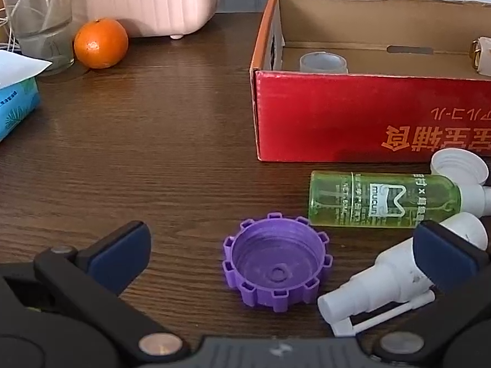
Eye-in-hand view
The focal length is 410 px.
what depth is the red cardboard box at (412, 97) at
25.7 cm.
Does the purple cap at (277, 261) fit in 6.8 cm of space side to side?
Yes.
